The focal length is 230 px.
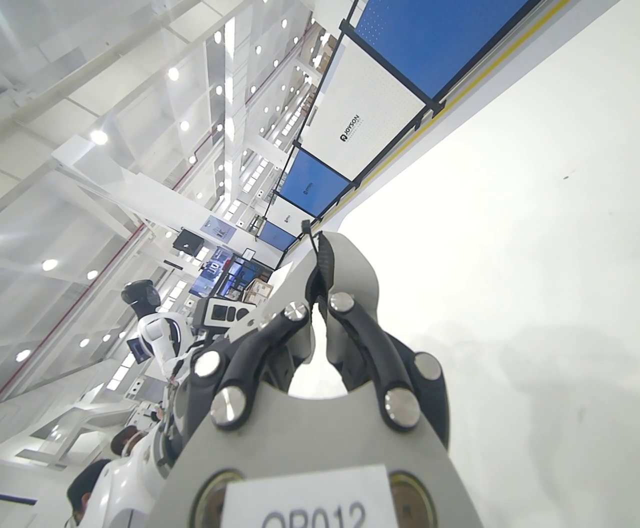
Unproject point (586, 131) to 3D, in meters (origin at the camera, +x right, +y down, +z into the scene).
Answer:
(0.220, -0.102, 0.196)

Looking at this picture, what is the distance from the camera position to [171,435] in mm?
180

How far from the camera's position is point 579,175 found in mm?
183

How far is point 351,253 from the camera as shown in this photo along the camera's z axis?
11.1cm

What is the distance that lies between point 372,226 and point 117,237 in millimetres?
5793

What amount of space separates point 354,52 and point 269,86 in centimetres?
474.4

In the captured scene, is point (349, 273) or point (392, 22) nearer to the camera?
point (349, 273)

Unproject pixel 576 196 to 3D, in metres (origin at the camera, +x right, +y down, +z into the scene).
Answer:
(0.191, -0.041, 0.178)

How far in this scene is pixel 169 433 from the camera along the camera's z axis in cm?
18.2

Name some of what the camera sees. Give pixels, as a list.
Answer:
- thin black plastic zip tie [307,229]

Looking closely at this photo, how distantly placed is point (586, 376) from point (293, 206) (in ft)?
13.03

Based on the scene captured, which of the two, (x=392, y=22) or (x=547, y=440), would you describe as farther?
(x=392, y=22)

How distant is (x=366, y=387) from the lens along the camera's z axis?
65 millimetres

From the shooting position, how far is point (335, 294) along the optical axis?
9.0 cm

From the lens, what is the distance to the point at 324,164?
9.416ft

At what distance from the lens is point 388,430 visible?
55mm

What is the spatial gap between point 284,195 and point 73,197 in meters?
2.98

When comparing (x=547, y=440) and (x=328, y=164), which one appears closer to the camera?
(x=547, y=440)
